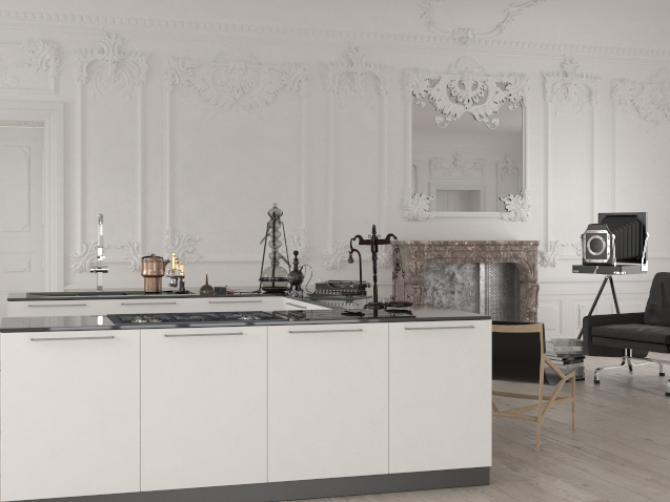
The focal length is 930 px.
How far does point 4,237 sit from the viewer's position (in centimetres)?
933

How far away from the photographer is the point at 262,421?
452cm

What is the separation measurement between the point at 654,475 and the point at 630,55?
6971 mm

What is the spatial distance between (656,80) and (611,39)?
2.54 feet

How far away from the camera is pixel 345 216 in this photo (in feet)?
32.5

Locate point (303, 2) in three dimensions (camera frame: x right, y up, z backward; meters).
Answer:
(-0.33, 2.57, -9.55)

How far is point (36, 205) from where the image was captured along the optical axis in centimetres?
942

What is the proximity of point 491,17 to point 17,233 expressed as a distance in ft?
18.3

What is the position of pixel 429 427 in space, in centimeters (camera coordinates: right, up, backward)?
(48, -91, -481)

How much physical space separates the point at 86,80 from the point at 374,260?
473 cm

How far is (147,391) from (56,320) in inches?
23.9

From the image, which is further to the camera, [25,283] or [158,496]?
[25,283]

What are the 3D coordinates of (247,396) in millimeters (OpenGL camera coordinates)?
(-424, -705, -4495)

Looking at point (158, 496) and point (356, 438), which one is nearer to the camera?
point (158, 496)

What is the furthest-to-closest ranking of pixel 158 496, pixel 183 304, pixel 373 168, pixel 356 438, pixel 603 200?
pixel 603 200 > pixel 373 168 > pixel 183 304 > pixel 356 438 > pixel 158 496

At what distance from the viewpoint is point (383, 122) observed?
394 inches

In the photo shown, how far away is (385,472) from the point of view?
15.5 feet

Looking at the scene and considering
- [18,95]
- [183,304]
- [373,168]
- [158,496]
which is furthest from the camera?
[373,168]

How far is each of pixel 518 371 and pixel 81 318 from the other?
9.12ft

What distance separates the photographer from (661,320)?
8527 mm

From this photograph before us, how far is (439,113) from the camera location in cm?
1024

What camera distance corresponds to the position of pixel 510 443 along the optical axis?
19.4 ft

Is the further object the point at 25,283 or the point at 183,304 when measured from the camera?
the point at 25,283
